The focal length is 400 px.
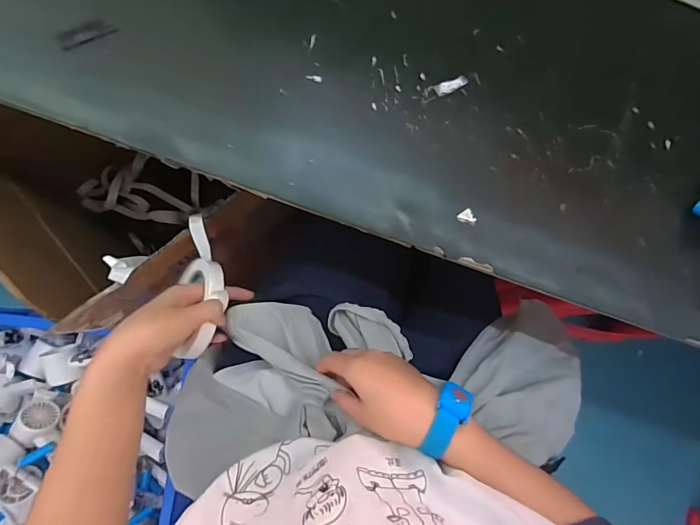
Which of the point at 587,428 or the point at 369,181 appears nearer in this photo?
the point at 369,181

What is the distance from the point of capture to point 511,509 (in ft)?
0.869

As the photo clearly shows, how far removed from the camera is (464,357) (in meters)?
0.475

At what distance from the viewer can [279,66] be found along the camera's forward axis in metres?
0.336

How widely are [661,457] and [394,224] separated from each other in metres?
1.479

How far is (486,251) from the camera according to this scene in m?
0.329

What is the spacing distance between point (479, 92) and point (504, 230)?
0.403 feet

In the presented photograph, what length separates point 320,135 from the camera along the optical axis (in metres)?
0.334

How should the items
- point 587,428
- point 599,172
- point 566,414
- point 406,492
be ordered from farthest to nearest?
point 587,428, point 566,414, point 599,172, point 406,492

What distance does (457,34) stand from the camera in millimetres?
343

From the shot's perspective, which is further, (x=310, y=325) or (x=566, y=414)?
(x=566, y=414)

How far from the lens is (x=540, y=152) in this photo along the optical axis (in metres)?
0.336

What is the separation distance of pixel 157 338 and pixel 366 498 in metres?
0.234

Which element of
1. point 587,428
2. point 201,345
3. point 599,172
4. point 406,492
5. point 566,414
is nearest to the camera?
point 406,492

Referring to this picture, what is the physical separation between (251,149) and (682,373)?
1.288 metres

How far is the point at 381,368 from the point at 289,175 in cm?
18.0

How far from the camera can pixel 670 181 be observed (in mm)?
335

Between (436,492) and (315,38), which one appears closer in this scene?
(436,492)

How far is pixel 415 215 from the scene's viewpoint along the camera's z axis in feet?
1.093

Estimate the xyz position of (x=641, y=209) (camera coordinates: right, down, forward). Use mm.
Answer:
(261, -48, 337)

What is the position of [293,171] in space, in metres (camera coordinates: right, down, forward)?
(-0.046, -0.074, 0.330)

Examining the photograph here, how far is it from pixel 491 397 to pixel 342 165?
0.302m

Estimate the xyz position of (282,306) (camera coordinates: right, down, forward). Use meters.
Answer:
(-0.070, 0.047, 0.432)
